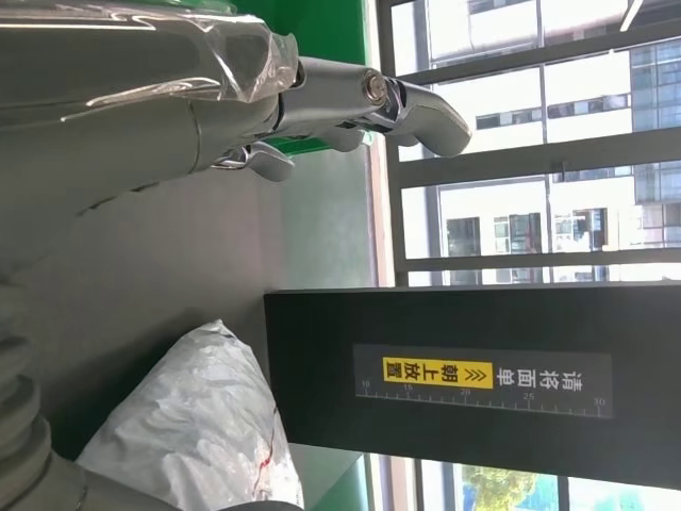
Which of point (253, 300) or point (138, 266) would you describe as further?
point (253, 300)

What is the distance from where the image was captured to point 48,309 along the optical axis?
24.6cm

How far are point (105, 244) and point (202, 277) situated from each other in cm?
9.3

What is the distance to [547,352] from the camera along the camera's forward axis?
33.5cm

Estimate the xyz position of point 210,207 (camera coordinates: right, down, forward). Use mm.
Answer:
(-108, -40, 382)

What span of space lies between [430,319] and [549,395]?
10.4cm

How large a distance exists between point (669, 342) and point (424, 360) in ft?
0.565

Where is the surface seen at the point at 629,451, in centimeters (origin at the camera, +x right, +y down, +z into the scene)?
(20.3, 13.8, 31.5)

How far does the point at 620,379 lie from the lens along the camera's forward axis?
31.6cm

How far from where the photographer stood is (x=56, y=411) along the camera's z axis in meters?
0.246

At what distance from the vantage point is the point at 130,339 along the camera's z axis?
0.295 m

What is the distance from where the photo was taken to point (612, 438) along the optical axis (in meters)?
0.319

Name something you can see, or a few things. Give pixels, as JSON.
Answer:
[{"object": "package", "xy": [205, 427]}]

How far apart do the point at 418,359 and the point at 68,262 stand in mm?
259

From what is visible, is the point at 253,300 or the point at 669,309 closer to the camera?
the point at 669,309

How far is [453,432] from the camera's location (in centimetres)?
36.4

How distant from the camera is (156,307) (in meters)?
0.318
